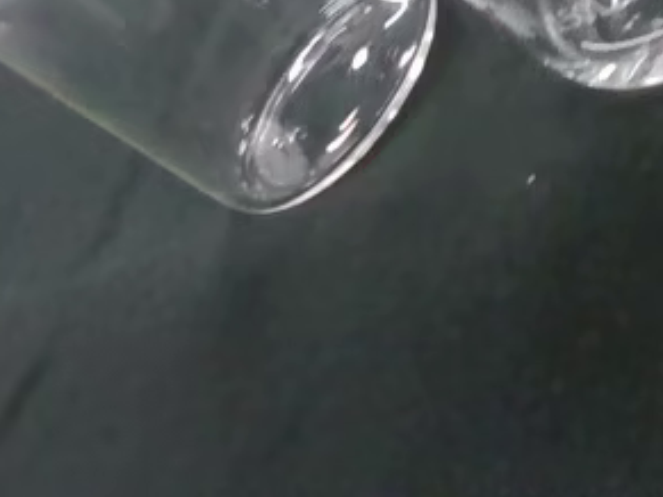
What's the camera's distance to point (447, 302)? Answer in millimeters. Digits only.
210
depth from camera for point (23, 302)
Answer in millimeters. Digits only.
353
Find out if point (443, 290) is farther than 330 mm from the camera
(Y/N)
N
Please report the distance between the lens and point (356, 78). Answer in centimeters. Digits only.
27.1
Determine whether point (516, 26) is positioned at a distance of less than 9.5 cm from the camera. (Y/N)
N
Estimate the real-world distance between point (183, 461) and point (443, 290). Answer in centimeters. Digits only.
6.3
